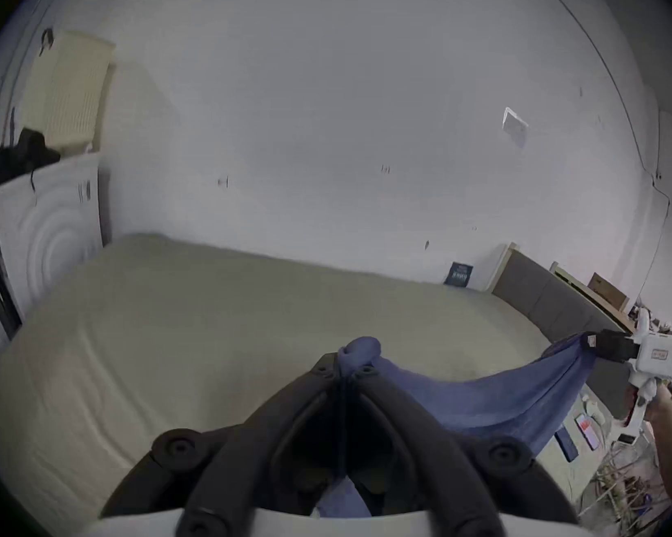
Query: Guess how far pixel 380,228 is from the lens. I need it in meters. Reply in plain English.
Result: About 1.032 meters.
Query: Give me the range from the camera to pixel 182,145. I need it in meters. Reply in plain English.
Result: I'd estimate 0.720 meters.
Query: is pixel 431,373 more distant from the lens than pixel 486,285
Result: Nope.
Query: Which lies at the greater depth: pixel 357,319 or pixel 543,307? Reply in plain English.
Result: pixel 543,307
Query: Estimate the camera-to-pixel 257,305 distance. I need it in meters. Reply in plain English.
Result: Looks like 0.661 meters.
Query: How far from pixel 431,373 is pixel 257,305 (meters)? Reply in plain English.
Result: Roughly 0.538 meters.
